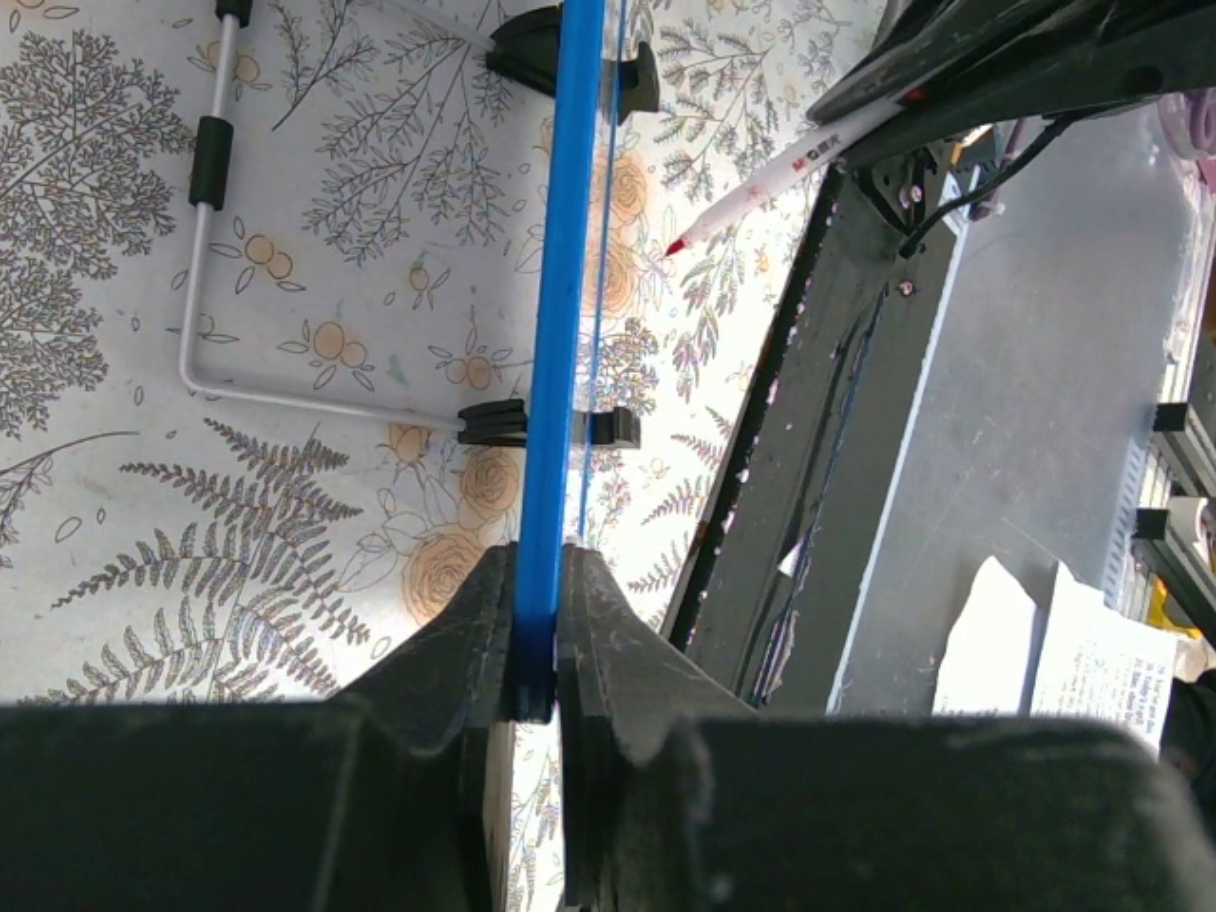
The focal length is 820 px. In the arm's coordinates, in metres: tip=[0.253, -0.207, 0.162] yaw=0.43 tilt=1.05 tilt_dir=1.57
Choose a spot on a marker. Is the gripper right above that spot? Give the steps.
Marker: pixel (819, 147)
Going straight down, the gripper lands at: (283, 533)
Gap right in the image ≈ 0.113 m
Gap up in the image ≈ 0.115 m
Image right, in the arm's axes = (cos(yaw), sin(yaw)) = (cos(0.43), sin(0.43)) = (0.909, 0.417)
Image up, in the arm's axes = (-sin(yaw), cos(yaw)) = (-0.417, 0.909)
Move = gap right * image right + gap up * image up = 0.113 * (0.909, 0.417) + 0.115 * (-0.417, 0.909) = (0.055, 0.152) m
Target = tip + move = (0.253, -0.207) + (0.055, 0.152) = (0.308, -0.055) m
Distance to move = sqrt(0.055^2 + 0.152^2) = 0.162 m
Lined up (within 0.02 m)? 0.162 >= 0.02, so no
